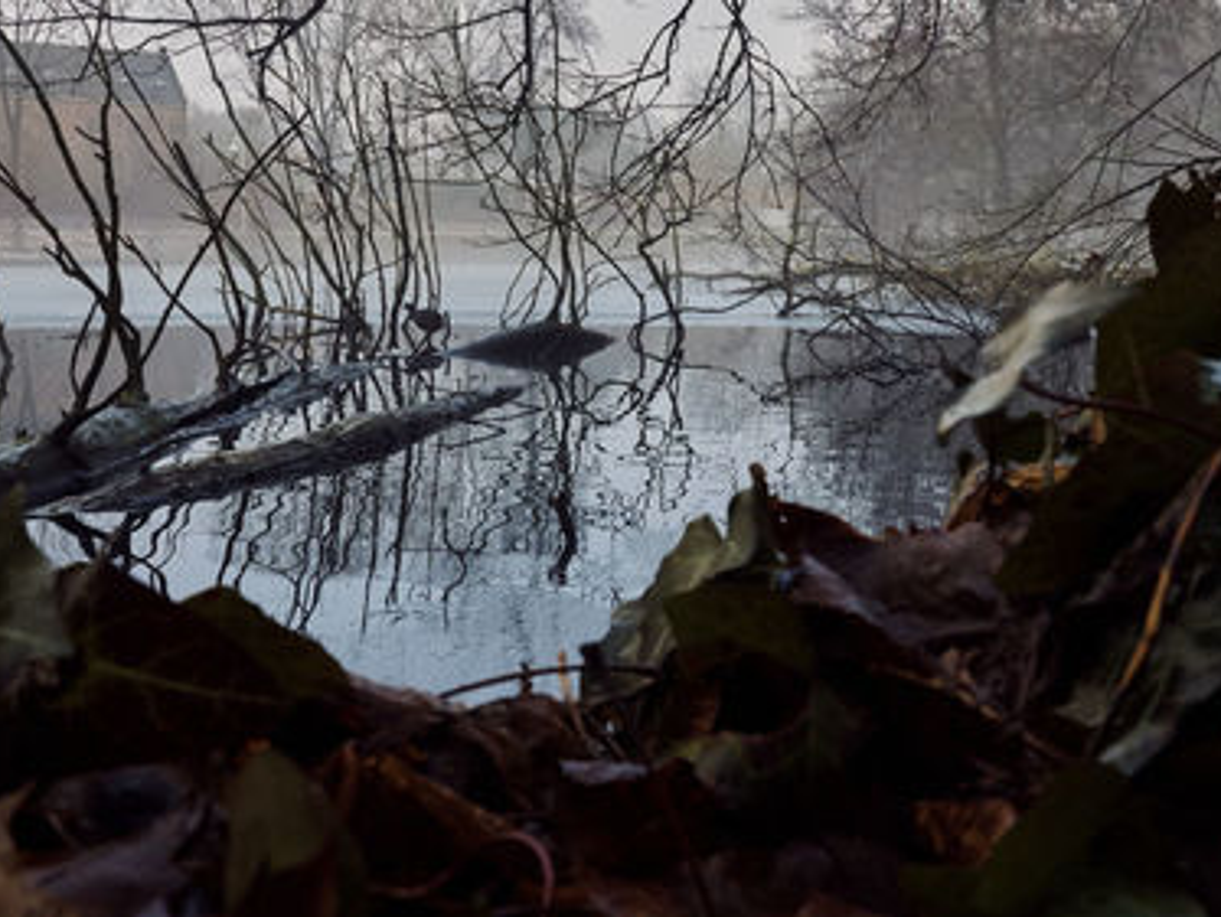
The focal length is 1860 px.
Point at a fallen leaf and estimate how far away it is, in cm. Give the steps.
Position in the image: (285, 843)
Edges: (249, 761), (318, 912)
Size in the image = √((318 - 249)² + (912 - 761)²) = 166 px
Physical size ≈ 4.0 cm
Depth = focal length × physical size / size in the image = 1860 × 4.0 / 166 = 44.8 cm
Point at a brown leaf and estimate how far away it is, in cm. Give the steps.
Position in the image: (896, 575)
Edges: (781, 546), (1003, 598)
Size in the image = √((1003 - 781)² + (598 - 546)²) = 228 px
Physical size ≈ 7.8 cm
Depth = focal length × physical size / size in the image = 1860 × 7.8 / 228 = 63.6 cm
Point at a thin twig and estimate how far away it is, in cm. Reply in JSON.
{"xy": [1209, 481], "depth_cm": 53.1}
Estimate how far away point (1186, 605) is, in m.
0.556
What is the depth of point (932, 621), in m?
0.616
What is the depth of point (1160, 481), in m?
0.571
